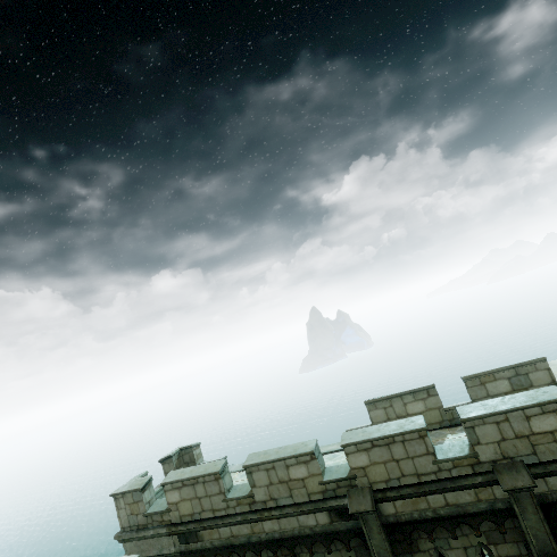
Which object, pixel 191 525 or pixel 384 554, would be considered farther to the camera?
pixel 191 525

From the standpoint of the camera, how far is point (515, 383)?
11766 mm

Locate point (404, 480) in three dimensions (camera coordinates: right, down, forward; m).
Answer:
(3.08, 5.02, 9.37)

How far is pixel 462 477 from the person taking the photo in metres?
8.90

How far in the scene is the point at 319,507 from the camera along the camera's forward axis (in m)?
9.80

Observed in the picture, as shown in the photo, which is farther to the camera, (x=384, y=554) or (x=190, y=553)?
(x=190, y=553)

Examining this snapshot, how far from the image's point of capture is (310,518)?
999 centimetres

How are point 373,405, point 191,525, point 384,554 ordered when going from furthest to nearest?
point 373,405
point 191,525
point 384,554

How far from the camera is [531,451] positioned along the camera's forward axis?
8644mm

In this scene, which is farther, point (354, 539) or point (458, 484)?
point (354, 539)

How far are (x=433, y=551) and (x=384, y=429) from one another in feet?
9.89

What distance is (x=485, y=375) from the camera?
12001 millimetres

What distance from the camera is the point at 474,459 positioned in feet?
29.4

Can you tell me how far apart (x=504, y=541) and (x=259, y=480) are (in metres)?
6.00

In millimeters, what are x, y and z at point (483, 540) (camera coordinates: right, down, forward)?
(4803, 6189, 9044)

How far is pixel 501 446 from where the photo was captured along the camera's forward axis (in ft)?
28.9

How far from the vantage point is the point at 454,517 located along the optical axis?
9.18 metres

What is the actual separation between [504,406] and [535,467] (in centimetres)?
133

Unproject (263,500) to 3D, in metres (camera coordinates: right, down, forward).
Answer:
(-0.50, 6.30, 10.41)

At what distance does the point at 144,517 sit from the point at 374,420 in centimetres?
826

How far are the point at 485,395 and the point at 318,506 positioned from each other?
6.32m

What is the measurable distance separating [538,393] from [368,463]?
4.31 metres

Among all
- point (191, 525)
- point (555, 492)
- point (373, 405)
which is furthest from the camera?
point (373, 405)
